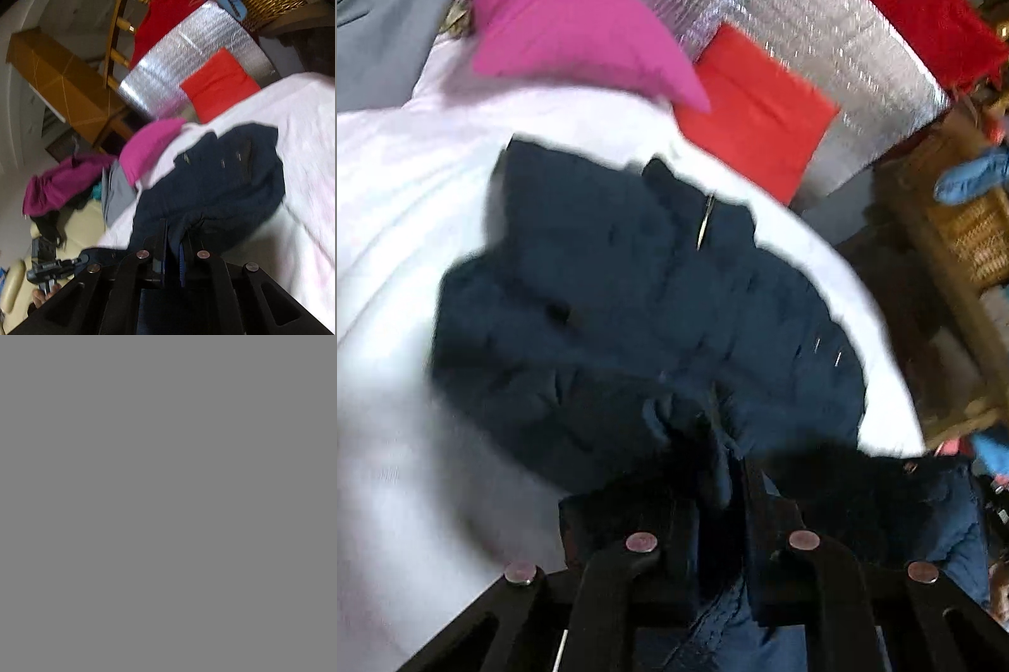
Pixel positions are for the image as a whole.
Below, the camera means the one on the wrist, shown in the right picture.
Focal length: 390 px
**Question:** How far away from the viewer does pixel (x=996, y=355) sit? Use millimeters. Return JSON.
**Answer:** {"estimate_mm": 620}

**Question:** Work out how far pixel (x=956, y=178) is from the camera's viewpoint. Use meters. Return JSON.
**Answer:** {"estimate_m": 0.677}

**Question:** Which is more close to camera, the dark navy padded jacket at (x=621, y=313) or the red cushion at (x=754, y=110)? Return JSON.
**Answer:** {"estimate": "dark navy padded jacket"}

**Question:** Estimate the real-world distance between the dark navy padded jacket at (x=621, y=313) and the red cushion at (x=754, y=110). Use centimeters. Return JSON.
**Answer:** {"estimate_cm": 77.7}

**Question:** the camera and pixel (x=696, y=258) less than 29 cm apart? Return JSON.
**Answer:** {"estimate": false}

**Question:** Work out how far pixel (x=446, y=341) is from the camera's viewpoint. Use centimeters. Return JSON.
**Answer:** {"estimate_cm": 23.2}

